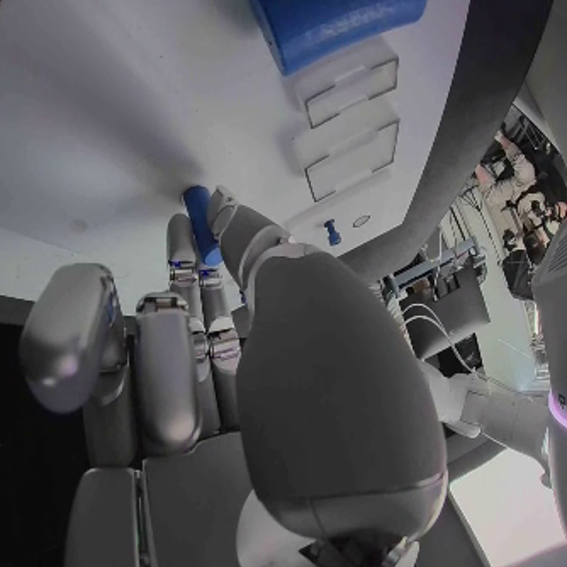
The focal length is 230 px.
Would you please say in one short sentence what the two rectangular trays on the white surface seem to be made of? They seem to be made of clear plastic.
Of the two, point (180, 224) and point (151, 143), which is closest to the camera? point (151, 143)
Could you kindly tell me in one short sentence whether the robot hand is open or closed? The thumb and at least one finger are closed in a pinch.
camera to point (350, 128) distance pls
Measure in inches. approximately 4.8 inches
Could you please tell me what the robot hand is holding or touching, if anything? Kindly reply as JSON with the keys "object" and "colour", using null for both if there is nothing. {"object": "cylinder", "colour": "blue"}
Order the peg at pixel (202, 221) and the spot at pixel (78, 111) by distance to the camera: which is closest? the spot at pixel (78, 111)
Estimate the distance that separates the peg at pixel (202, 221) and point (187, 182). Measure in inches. approximately 1.2 inches
